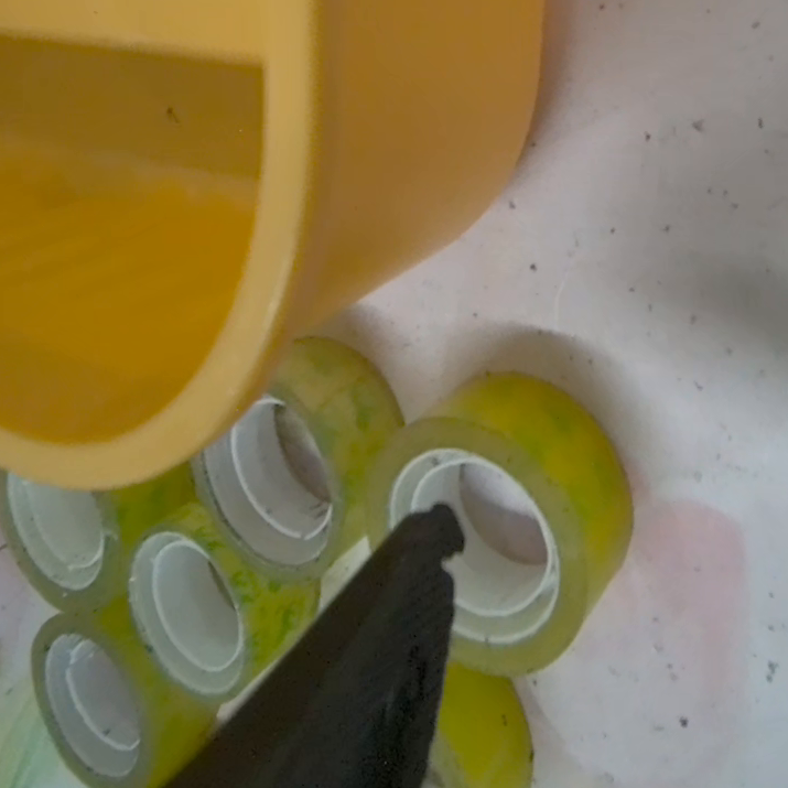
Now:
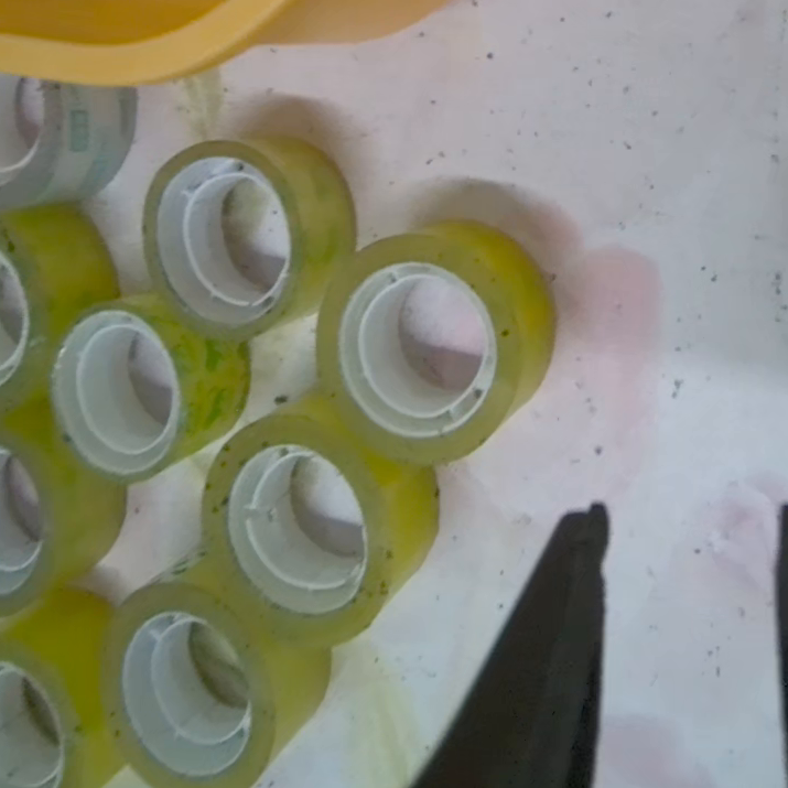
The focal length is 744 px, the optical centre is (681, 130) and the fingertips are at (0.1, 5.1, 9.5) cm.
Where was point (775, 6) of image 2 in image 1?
out of view
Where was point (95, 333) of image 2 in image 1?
[164, 546]
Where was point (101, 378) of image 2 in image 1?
[179, 583]
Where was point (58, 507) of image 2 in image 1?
[151, 707]
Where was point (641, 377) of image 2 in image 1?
[729, 651]
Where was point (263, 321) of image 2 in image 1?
[320, 559]
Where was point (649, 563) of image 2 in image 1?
out of view
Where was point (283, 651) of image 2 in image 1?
out of view
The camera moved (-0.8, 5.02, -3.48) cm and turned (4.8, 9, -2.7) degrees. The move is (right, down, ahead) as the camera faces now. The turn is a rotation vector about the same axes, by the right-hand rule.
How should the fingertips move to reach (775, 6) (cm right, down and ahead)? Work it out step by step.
Same point in image 1: out of view, so can't triangulate
Estimated depth ≈ 15.5 cm
Right of the camera ≈ 2.0 cm
Down from the camera ≈ -2.4 cm
From the fingertips = (right, down, depth) - fingertips = (2.0, -2.4, 15.5) - (0.1, 5.1, 9.5) = (1.9, -7.5, 6.0) cm
Between the fingers? no
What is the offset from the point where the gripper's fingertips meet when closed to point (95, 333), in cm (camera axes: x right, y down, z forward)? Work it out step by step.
Same point in image 1: (164, 546)
Lens distortion: small
Without the rotation = (164, 546) rotated by (-4.8, -9, 2.7) degrees = (-97, 668)
Shift in y = 668 - 333 = 335 px
Pixels from centre = 668 - 130 = 538 px
Depth = (focal length * move down - pixels from centre * move ahead) / shift = (744 * 5.02 - 538 * (-3.48)) / 335 = (3734.88 - (-1872.24)) / 335 = 5607.12 / 335 = 16.7 cm
Right of the camera ≈ -13.2 cm
Down from the camera ≈ 4.3 cm
From the fingertips = (right, down, depth) - fingertips = (-13.2, 4.3, 16.7) - (0.1, 5.1, 9.5) = (-13.3, -0.8, 7.2) cm
Between the fingers? no
